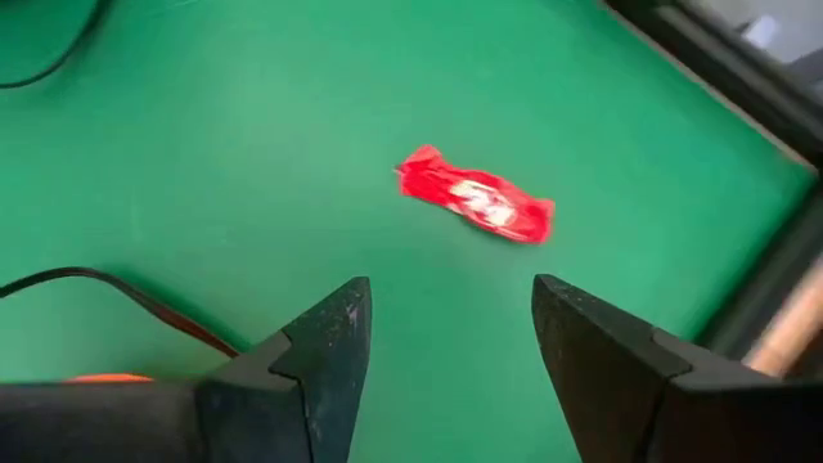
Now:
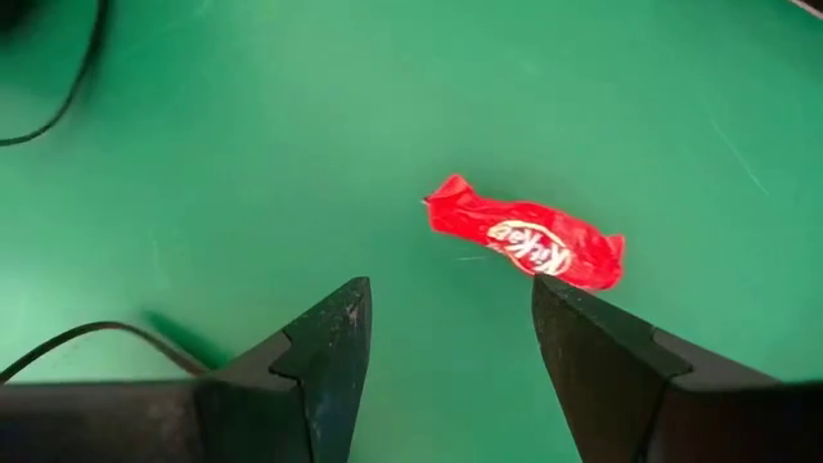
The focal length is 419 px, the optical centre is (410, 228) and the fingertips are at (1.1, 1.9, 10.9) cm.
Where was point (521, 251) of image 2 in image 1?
[477, 205]
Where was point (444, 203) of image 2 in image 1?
[416, 166]
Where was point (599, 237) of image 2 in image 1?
[535, 201]
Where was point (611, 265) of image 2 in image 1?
[544, 222]
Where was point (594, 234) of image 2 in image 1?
[531, 198]
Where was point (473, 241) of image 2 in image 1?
[438, 200]
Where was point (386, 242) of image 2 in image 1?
[362, 203]
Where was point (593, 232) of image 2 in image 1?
[529, 197]
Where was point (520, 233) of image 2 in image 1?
[475, 191]
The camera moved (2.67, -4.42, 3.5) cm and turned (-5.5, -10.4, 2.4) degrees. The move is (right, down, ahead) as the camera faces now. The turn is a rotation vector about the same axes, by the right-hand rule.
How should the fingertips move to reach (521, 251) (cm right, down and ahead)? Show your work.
Same point in image 1: (477, 205)
Lens distortion: small
Without the rotation = (477, 205) rotated by (5.5, 10.4, -2.4) degrees = (557, 158)
Parallax in y = 158 − 251 = -93 px
Pixels from centre = 158 − 228 = -70 px
Depth = (focal length × move down − pixels from centre × move ahead) / parallax = (419 × (-4.42) − (-70) × 3.5) / (-93) = (-1851.98 − (-245)) / (-93) = -1606.98 / (-93) = 17.3 cm
Right of the camera = (x − centre x) × depth / focal length = (521 − 410) × 17.3 / 419 = 4.6 cm
Down from the camera = (y − centre y) × depth / focal length = (251 − 228) × 17.3 / 419 = 0.9 cm
Offset = (right, down, depth) − fingertips = (4.6, 0.9, 17.3) − (1.1, 1.9, 10.9) = (3.5, -1.0, 6.4) cm
Is that point where the fingertips would close? no
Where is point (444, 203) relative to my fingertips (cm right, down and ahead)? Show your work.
Same point in image 1: (416, 166)
Lens distortion: small
Without the rotation = (416, 166) rotated by (5.5, 10.4, -2.4) degrees = (490, 121)
Parallax in y = 121 − 203 = -82 px
Pixels from centre = 121 − 228 = -107 px
Depth = (focal length × move down − pixels from centre × move ahead) / parallax = (419 × (-4.42) − (-107) × 3.5) / (-82) = (-1851.98 − (-374.5)) / (-82) = -1477.48 / (-82) = 18.0 cm
Right of the camera = (x − centre x) × depth / focal length = (444 − 410) × 18.0 / 419 = 1.5 cm
Down from the camera = (y − centre y) × depth / focal length = (203 − 228) × 18.0 / 419 = -1.1 cm
Offset = (right, down, depth) − fingertips = (1.5, -1.1, 18.0) − (1.1, 1.9, 10.9) = (0.4, -3.0, 7.1) cm
Is that point where the fingertips would close? no
